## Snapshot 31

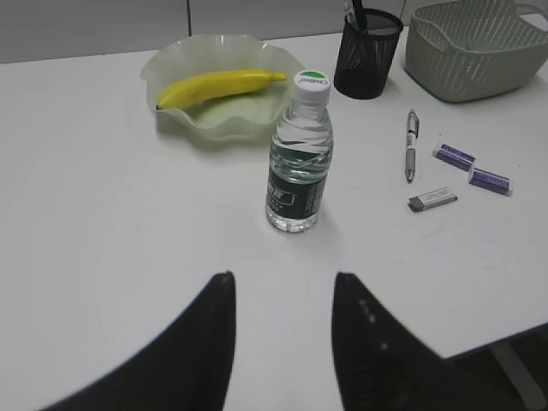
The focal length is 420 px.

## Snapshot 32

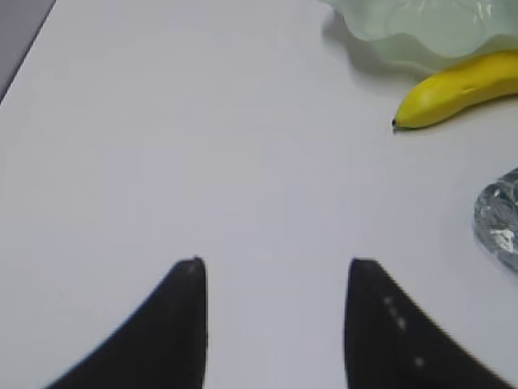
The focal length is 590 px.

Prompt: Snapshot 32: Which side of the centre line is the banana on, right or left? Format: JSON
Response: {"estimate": "right"}

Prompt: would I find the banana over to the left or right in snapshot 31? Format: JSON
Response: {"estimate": "left"}

